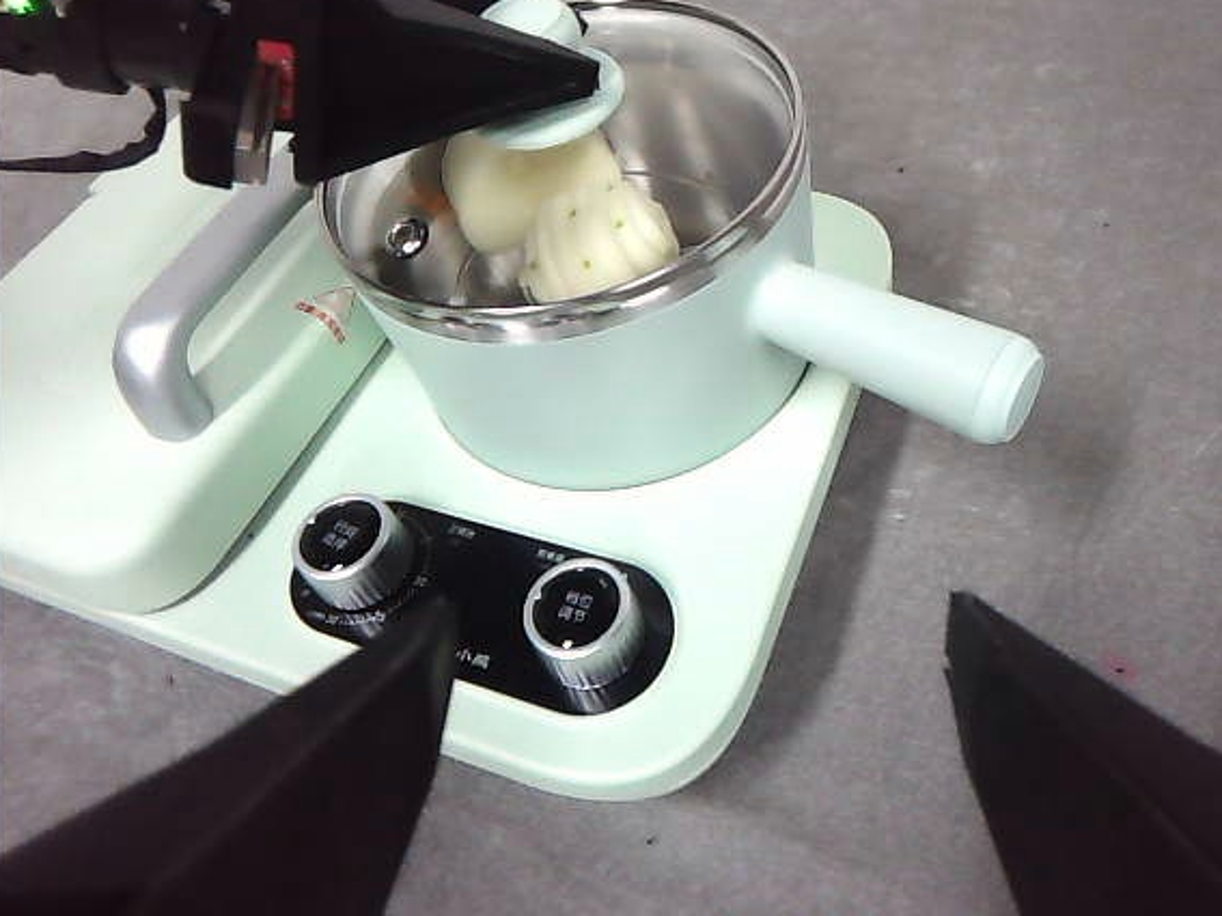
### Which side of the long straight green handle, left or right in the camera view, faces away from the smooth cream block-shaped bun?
right

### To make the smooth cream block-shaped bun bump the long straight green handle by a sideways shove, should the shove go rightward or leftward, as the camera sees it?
rightward

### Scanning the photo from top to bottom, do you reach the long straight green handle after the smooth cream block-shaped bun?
yes

